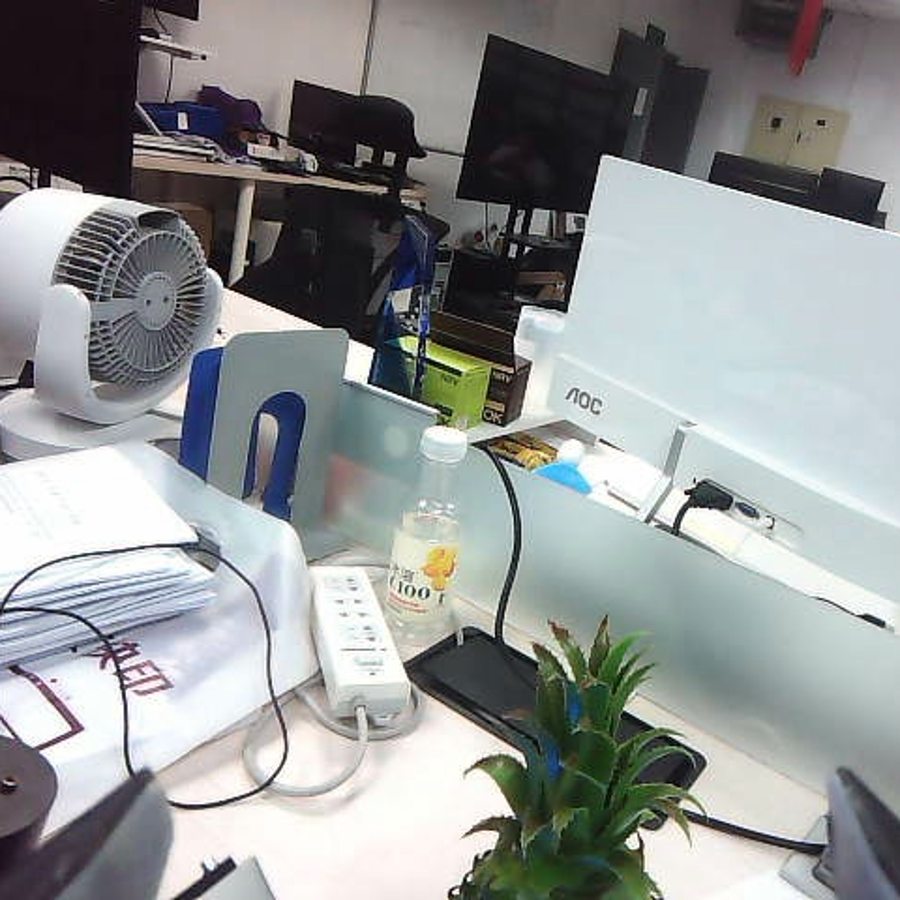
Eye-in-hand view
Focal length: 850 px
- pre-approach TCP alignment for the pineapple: right by 4 mm, then down by 234 mm
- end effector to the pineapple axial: 148 mm
